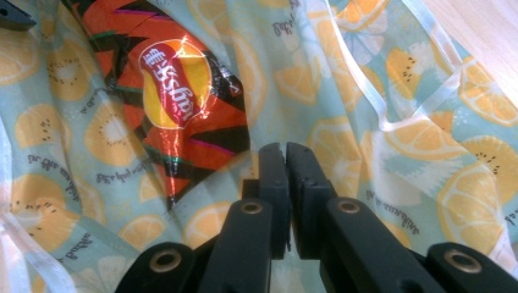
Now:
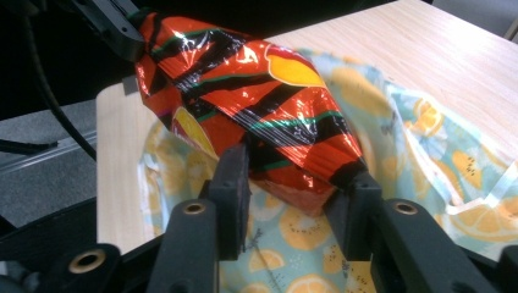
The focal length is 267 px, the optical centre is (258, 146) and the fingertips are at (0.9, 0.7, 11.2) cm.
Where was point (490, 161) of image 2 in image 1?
[434, 63]
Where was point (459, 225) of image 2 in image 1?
[395, 143]
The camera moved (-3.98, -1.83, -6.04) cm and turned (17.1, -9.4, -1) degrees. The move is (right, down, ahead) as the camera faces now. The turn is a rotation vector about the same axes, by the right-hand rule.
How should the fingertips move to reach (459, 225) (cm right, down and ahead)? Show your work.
Same point in image 1: (395, 143)
Lens distortion: small, but there's too little parallax to triangulate reliably
Depth ≈ 21.1 cm
Right of the camera ≈ 16.1 cm
Down from the camera ≈ 6.3 cm
From the fingertips = (right, down, depth) - fingertips = (16.1, 6.3, 21.1) - (0.9, 0.7, 11.2) = (15.2, 5.6, 9.9) cm
Would the fingertips close on that exact spot? no
